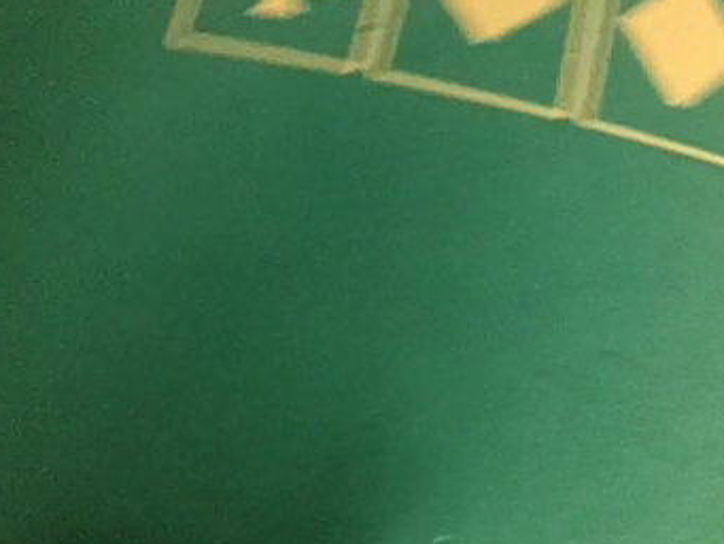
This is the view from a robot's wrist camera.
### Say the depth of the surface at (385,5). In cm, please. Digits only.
14.9

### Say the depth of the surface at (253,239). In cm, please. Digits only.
14.6

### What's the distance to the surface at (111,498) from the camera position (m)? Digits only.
0.144

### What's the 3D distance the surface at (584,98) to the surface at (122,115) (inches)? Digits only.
3.9

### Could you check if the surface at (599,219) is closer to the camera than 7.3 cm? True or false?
False

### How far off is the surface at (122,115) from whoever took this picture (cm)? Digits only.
15.0

